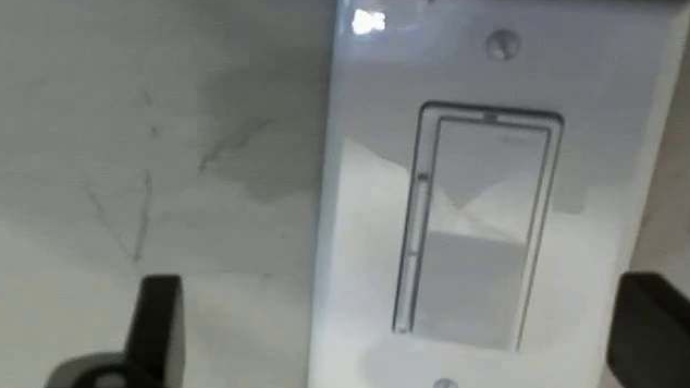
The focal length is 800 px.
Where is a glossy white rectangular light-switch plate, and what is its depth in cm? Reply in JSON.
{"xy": [503, 84], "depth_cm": 18.9}
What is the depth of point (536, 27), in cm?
18.3
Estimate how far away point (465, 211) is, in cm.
20.1
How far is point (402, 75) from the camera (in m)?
0.193
